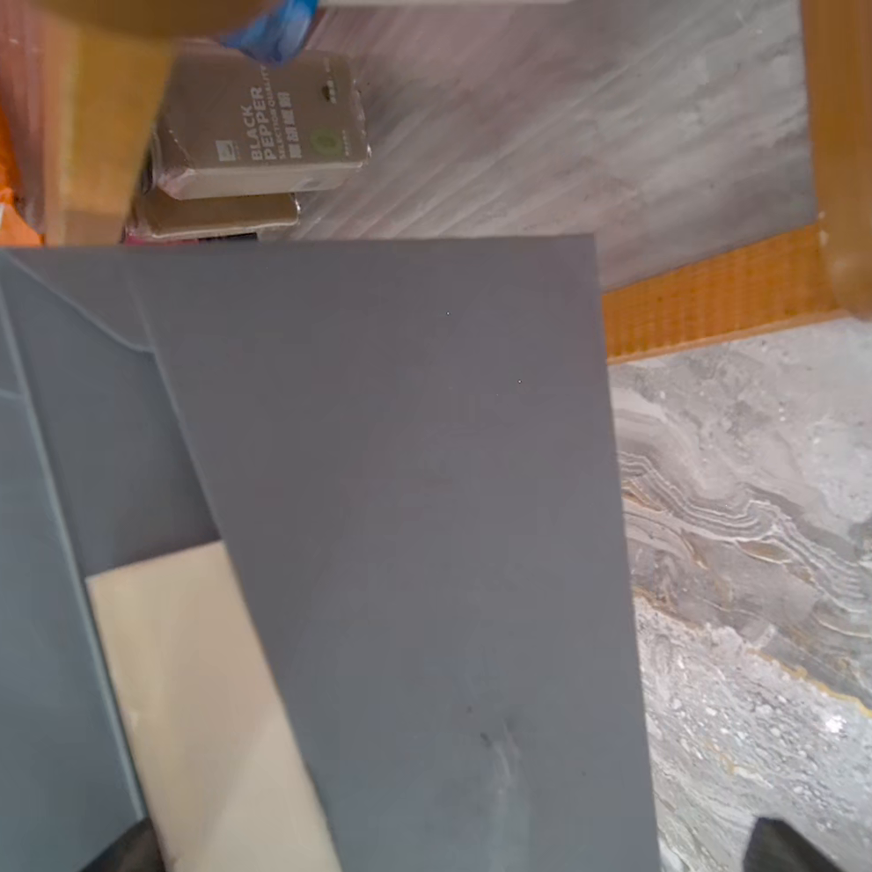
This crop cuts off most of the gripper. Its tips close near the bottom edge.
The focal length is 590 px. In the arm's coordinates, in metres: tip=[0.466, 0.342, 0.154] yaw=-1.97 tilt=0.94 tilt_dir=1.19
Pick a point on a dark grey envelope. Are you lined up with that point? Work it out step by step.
Dark grey envelope: pixel (62, 412)
Spot straight below the gripper: (853, 569)
Offset right in the picture ≈ -0.051 m
Offset up in the picture ≈ 0.061 m
Picture right, in the arm's axes = (cos(yaw), sin(yaw)) = (cos(-1.97), sin(-1.97)) = (-0.389, -0.921)
Picture up, in the arm's axes = (-sin(yaw), cos(yaw)) = (0.921, -0.389)
Move = offset right * picture right + offset up * picture up = -0.051 * (-0.389, -0.921) + 0.061 * (0.921, -0.389) = (0.076, 0.023) m
New position = tip + move = (0.466, 0.342) + (0.076, 0.023) = (0.542, 0.365) m
Length of the move = sqrt(0.076^2 + 0.023^2) = 0.079 m
Lined up (within 0.02 m)? 0.079 >= 0.02, so no
